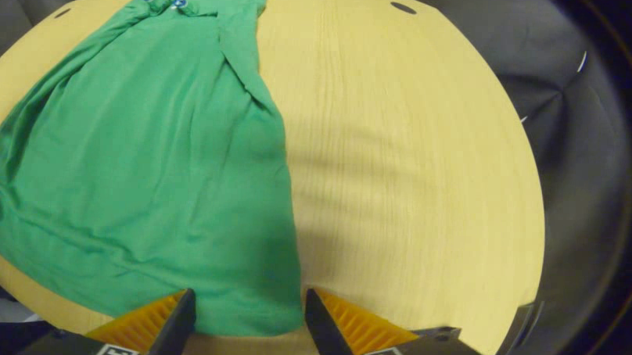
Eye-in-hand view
**Say which is more distant from the camera: the spot at pixel <337, 34> or the spot at pixel <450, 154>.**
Farther: the spot at pixel <337, 34>

**Say which is more distant from the camera: the shirt seen at <149, 151> or the spot at pixel <134, 216>.**
Farther: the shirt seen at <149, 151>

**Say which is more distant from the camera: the spot at pixel <62, 148> or the spot at pixel <121, 34>.**
Farther: the spot at pixel <121, 34>

